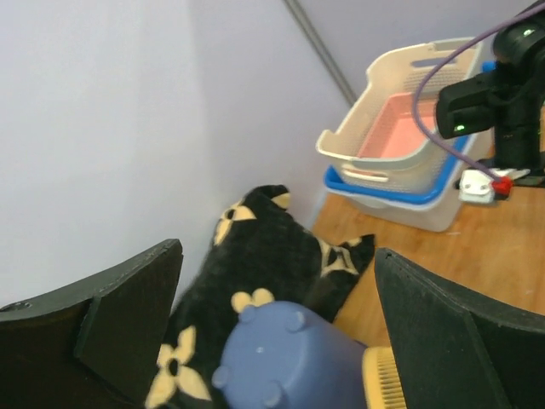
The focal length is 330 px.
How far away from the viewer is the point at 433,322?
0.299 ft

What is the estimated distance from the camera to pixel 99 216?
0.658 metres

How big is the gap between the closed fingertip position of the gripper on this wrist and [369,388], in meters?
0.380

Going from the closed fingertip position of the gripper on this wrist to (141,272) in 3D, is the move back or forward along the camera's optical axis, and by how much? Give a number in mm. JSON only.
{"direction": "back", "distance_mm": 43}

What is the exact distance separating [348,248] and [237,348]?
40.6cm

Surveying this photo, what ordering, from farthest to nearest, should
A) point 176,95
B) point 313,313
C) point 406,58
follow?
point 406,58
point 176,95
point 313,313

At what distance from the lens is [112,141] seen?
667 millimetres

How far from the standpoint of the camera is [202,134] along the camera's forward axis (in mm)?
802

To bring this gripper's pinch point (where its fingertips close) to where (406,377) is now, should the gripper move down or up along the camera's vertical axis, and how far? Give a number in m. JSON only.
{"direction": "down", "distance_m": 0.037}

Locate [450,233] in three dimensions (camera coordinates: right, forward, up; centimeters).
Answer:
(39.2, 75.2, -5.8)

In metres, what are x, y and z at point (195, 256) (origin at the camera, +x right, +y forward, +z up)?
(-0.200, 0.807, -0.117)

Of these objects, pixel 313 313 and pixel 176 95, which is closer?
pixel 313 313

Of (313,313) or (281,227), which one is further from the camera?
(281,227)

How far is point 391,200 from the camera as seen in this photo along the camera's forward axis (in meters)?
0.717

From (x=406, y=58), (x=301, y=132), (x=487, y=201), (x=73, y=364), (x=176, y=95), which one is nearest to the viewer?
(x=73, y=364)

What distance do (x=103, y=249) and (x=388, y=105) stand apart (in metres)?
0.803

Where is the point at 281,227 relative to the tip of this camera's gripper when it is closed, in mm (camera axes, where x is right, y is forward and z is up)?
(9, 610, -26)

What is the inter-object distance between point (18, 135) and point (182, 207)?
0.333 m

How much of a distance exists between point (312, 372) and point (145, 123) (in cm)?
58.4

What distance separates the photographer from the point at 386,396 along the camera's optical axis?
1.378 ft

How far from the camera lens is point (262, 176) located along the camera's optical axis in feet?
3.083

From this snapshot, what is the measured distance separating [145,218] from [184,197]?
10.3 centimetres

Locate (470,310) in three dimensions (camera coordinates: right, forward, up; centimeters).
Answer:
(4.5, 7.8, -2.4)

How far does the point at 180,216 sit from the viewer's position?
30.60 inches

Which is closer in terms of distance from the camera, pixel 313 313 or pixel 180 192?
pixel 313 313

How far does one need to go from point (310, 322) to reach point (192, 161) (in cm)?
46.4

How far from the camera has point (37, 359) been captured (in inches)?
2.43
